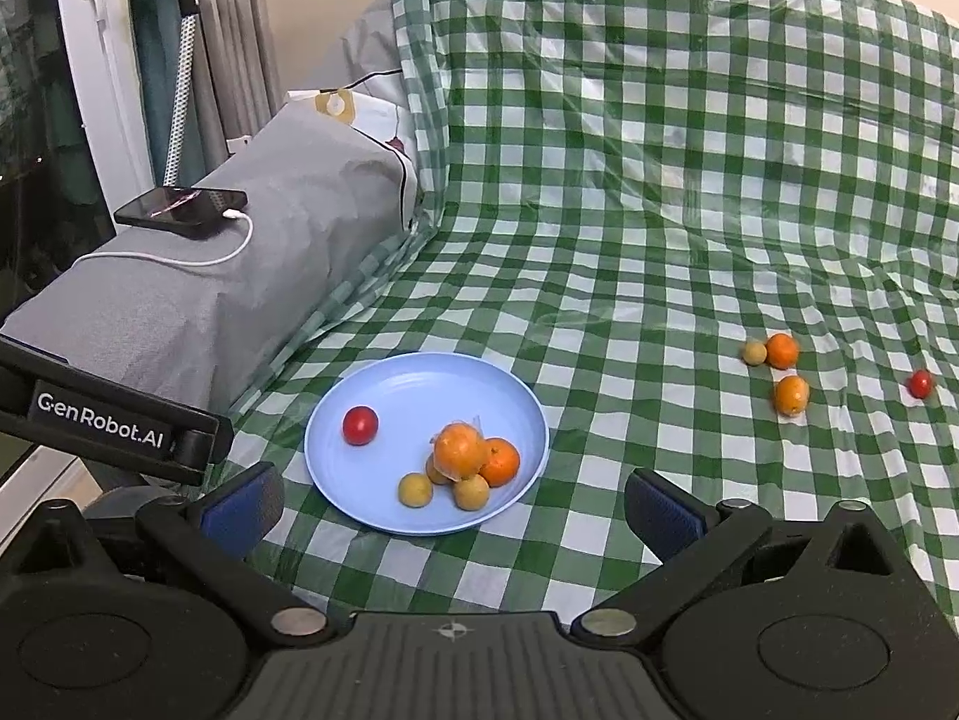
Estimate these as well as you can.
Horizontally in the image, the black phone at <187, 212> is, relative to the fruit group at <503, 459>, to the left.
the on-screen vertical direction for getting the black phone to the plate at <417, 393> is down
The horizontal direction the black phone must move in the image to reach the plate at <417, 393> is right.
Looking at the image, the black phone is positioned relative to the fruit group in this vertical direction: up.
